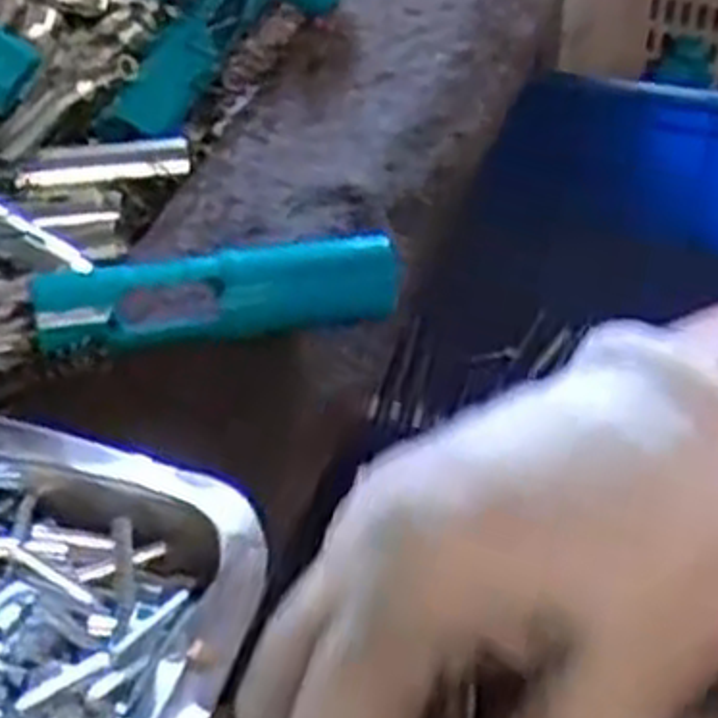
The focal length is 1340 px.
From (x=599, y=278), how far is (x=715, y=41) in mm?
554

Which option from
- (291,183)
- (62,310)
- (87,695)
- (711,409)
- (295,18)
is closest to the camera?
(711,409)

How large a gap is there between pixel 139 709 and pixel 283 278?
164 mm

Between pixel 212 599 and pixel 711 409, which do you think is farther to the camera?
pixel 212 599

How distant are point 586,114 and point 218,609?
1.889ft

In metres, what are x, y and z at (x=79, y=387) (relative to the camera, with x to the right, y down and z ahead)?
(-0.095, 0.009, 0.456)

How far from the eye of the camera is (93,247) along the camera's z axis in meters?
0.496

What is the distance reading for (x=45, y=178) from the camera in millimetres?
533

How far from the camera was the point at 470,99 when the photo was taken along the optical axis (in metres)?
0.618

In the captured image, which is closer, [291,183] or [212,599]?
[212,599]

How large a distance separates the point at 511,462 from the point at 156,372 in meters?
0.230

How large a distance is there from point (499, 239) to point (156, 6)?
16.60 inches

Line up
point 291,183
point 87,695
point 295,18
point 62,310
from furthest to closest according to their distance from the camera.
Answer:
point 295,18 > point 291,183 > point 62,310 > point 87,695

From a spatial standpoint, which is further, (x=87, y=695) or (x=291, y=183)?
(x=291, y=183)

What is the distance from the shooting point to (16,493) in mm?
378

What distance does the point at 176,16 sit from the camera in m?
0.575

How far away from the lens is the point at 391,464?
0.877 feet

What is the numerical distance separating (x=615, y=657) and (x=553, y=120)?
2.137 feet

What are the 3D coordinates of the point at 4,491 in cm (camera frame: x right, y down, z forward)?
(-9.9, 3.7, 37.7)

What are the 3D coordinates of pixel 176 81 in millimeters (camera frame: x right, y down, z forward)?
(-79, -119, 565)

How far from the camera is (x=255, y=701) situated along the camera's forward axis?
10.69 inches

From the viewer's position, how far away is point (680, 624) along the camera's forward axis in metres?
0.251

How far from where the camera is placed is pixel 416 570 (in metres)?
0.247
